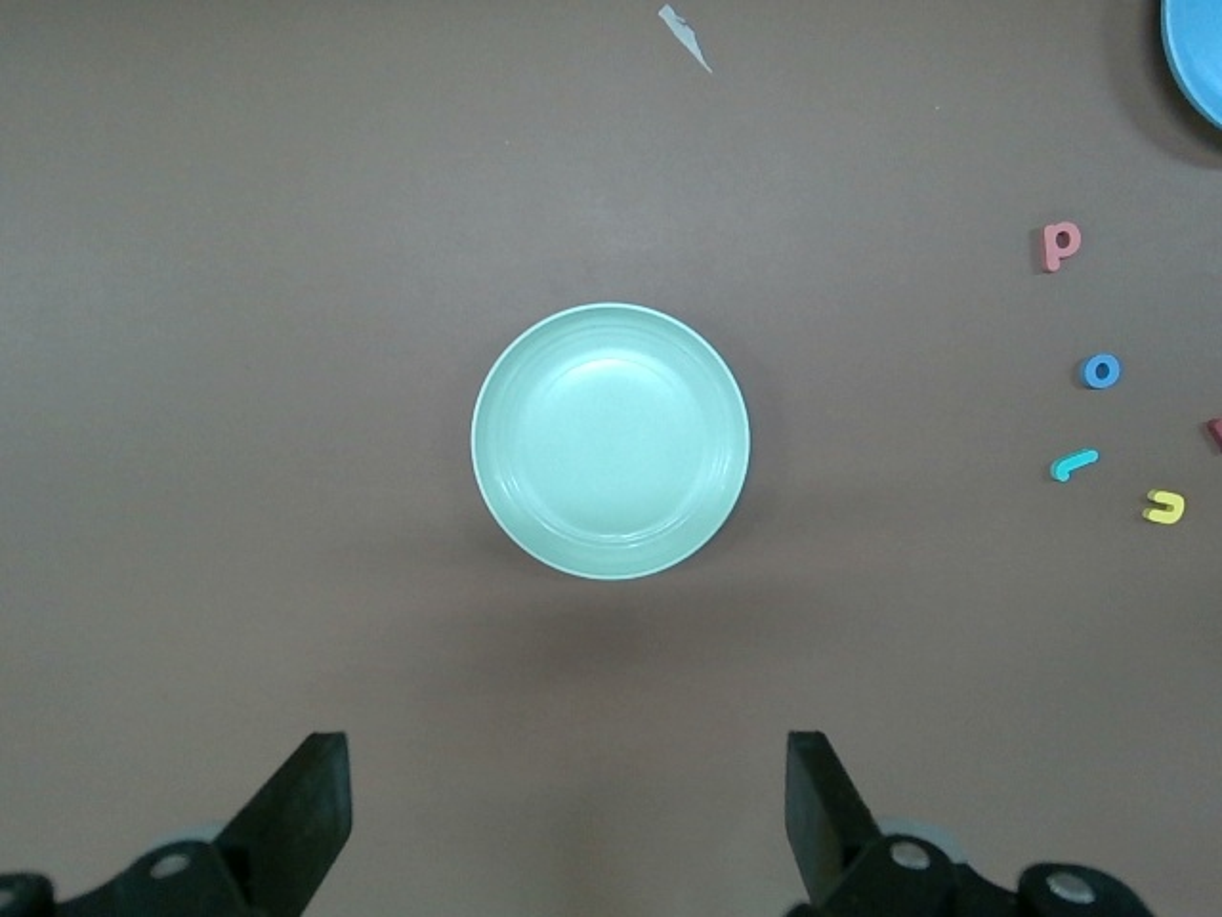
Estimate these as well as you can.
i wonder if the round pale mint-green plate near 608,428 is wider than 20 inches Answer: no
